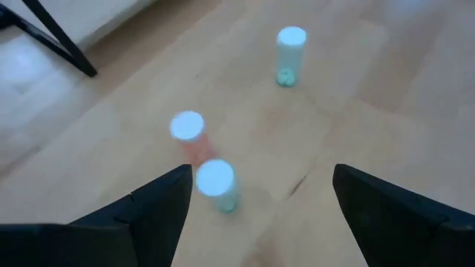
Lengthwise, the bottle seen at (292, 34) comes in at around 2.5 inches.
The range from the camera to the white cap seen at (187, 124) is 7.3 inches.
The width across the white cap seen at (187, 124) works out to 1.1 inches.
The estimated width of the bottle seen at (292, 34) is 0.9 inches.
